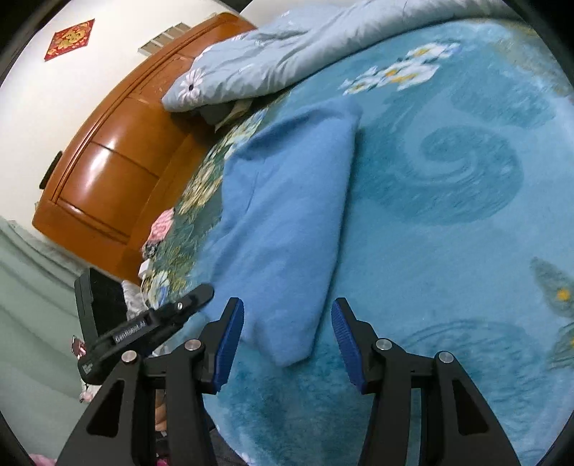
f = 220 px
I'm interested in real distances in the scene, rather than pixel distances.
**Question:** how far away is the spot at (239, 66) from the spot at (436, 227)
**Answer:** 767mm

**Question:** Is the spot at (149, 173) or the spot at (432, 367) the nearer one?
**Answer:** The spot at (432, 367)

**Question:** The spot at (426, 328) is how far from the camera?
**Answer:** 93mm

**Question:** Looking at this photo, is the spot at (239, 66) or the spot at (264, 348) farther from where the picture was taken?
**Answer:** The spot at (239, 66)

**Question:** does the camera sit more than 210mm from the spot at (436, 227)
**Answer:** No

